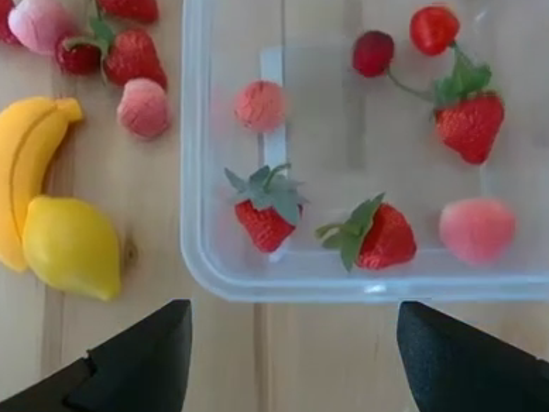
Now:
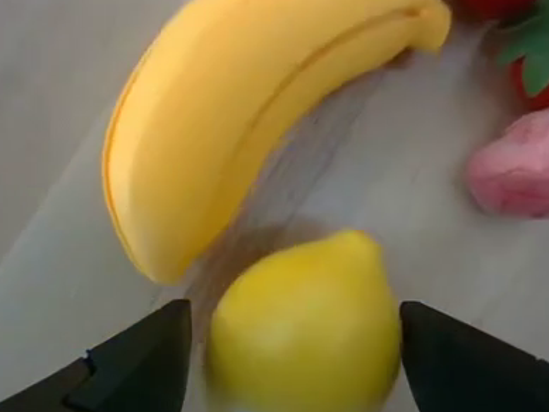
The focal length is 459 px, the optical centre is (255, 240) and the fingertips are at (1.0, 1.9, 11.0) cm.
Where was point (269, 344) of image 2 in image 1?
[42, 256]
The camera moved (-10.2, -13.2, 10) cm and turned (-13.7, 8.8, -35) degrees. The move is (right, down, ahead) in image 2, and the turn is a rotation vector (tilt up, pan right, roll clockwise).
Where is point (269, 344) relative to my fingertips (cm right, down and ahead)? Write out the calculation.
In image 1: (42, 256)
Lens distortion: small
Corrected for the turn = (42, 256) rotated by (13.7, -8.8, 35) degrees = (8, -21)
Disparity in y = -21 - 344 = -365 px
Pixels from centre = -21 - 240 = -261 px
Depth = (focal length * move down - pixels from centre * move ahead) / disparity = (459 * (-13.2) - (-261) * 10) / (-365) = (-6058.8 - (-2610)) / (-365) = -3448.8 / (-365) = 9.4 cm
Right of the camera = (x - centre x) * depth / focal length = (269 - 255) * 9.4 / 459 = 0.3 cm
Down from the camera = (y - centre y) * depth / focal length = (344 - 240) * 9.4 / 459 = 2.1 cm
Offset = (right, down, depth) - fingertips = (0.3, 2.1, 9.4) - (1.0, 1.9, 11.0) = (-0.7, 0.2, -1.6) cm
Is that point where the fingertips would close? yes
